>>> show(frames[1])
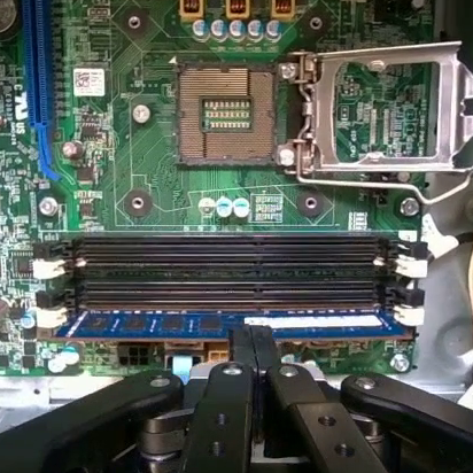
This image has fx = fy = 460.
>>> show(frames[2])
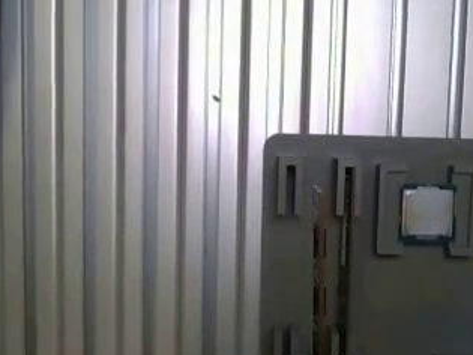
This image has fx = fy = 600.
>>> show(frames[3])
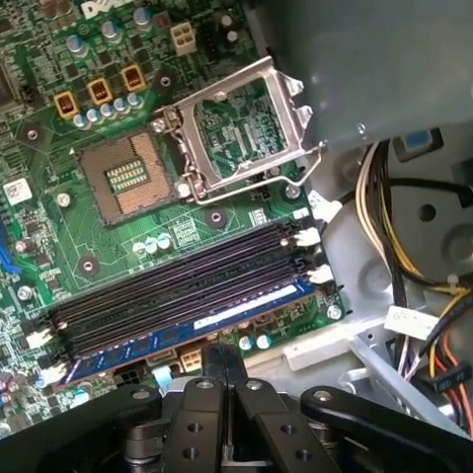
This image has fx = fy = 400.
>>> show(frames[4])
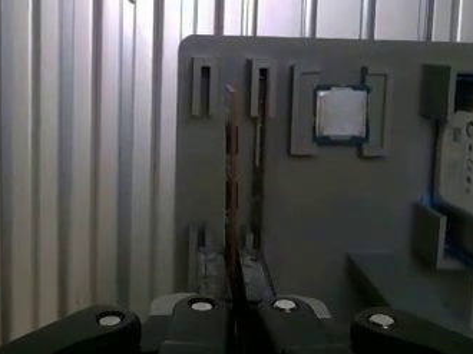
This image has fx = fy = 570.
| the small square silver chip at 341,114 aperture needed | 3.3 cm. |
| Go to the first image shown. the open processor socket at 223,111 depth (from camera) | 19.1 cm. |
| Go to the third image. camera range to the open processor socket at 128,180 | 21.2 cm. |
